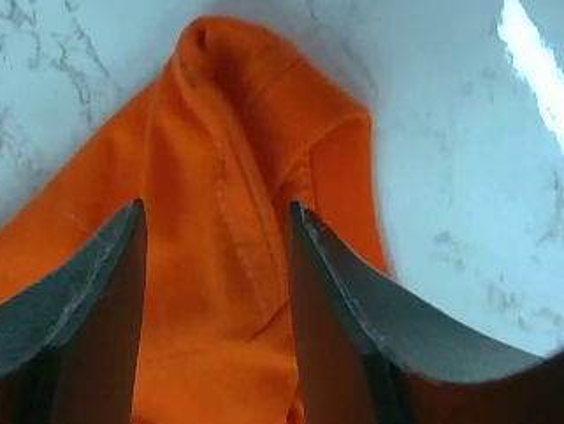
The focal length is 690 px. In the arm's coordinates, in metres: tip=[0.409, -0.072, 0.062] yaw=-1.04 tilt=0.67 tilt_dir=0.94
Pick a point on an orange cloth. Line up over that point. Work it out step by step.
Orange cloth: at (239, 131)
Going straight down, the gripper lands at: (250, 180)
Offset right in the image ≈ -0.004 m
Offset up in the image ≈ 0.013 m
Image right, in the arm's axes = (cos(yaw), sin(yaw)) = (cos(-1.04), sin(-1.04)) = (0.506, -0.862)
Image up, in the arm's axes = (-sin(yaw), cos(yaw)) = (0.862, 0.506)
Move = offset right · image right + offset up · image up = -0.004 · (0.506, -0.862) + 0.013 · (0.862, 0.506) = (0.009, 0.010) m
Target = tip + move = (0.409, -0.072) + (0.009, 0.010) = (0.418, -0.062) m
Distance to move = √(0.009² + 0.010²) = 0.013 m
Lined up to begin with (within 0.02 m)? 0.013 < 0.02, so yes
